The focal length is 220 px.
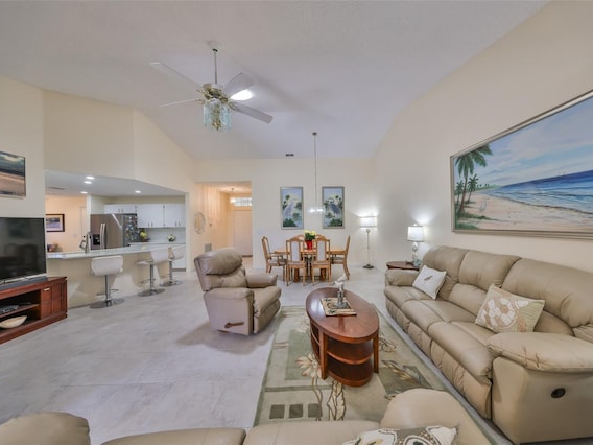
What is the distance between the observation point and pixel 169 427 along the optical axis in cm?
154

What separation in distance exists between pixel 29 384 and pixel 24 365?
0.45 m

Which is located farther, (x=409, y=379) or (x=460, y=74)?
(x=460, y=74)

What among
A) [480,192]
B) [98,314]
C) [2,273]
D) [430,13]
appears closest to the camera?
[430,13]

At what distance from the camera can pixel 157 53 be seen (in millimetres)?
2876

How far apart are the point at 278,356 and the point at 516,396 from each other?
5.99 ft

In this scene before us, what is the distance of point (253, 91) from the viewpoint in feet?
12.0

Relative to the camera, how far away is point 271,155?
6.25 m

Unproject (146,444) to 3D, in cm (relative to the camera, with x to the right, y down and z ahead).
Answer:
(-54, 81, 85)

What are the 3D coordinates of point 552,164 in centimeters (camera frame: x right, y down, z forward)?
(224, -50, 177)

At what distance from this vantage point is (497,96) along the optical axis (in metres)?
2.28

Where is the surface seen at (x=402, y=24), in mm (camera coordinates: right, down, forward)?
(1122, -2062, 2231)

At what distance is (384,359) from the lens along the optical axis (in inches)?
82.2

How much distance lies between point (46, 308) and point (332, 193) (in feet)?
19.2

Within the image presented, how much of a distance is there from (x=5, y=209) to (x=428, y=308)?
16.9 feet

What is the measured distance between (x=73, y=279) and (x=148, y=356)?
2.55 metres

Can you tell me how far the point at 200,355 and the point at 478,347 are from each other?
2472mm

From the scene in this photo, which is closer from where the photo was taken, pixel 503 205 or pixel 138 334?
pixel 503 205

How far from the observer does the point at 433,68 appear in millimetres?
2860

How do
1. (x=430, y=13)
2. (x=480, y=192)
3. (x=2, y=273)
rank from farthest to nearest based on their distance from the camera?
(x=2, y=273), (x=480, y=192), (x=430, y=13)

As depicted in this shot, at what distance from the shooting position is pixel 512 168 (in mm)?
2128

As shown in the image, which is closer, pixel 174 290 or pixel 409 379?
pixel 409 379

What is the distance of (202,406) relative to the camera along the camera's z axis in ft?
5.59
